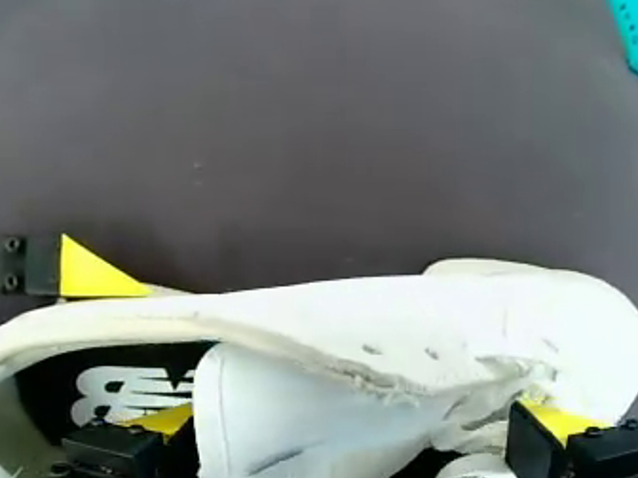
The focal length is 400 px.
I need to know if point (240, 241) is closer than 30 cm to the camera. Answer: yes
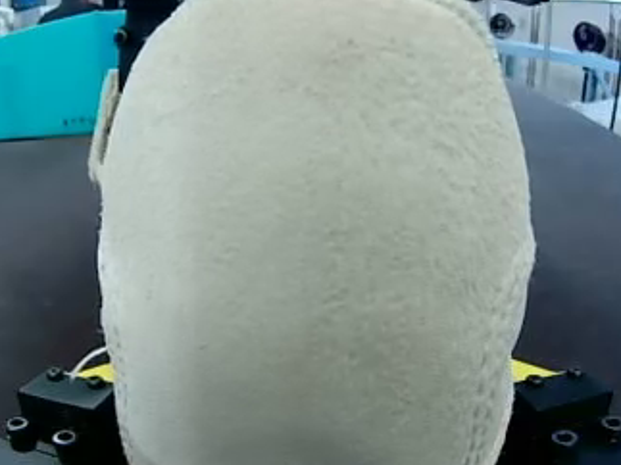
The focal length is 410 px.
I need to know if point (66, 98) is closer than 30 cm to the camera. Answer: no
